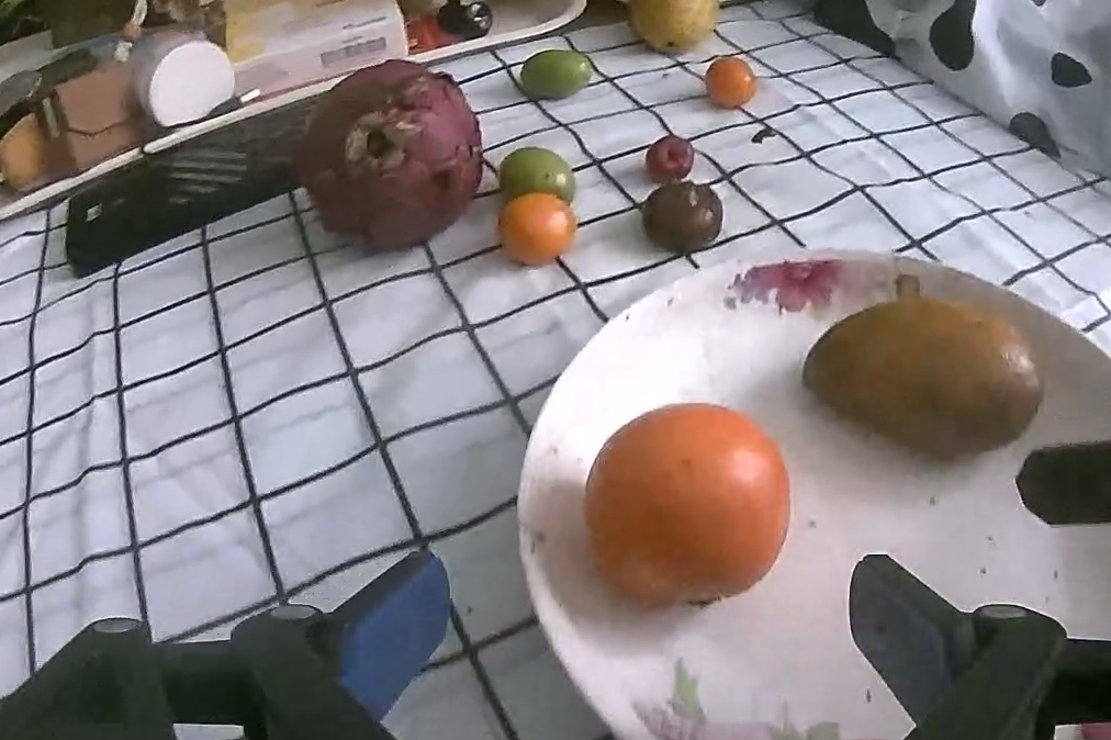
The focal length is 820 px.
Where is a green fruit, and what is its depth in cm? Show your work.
Pixel: (556, 73)
Opposite edges: (519, 73), (592, 73)
Span in the image = 592 - 519 = 73 px
Actual span ≈ 3.9 cm
Distance from the camera = focal length × actual span / span in the image = 820 × 3.9 / 73 = 43.8 cm
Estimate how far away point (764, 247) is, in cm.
33.5
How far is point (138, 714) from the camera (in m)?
0.071
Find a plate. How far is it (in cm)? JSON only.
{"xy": [744, 693], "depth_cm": 19.7}
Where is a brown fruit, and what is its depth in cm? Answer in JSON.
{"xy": [940, 376], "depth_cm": 23.4}
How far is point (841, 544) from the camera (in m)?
0.231
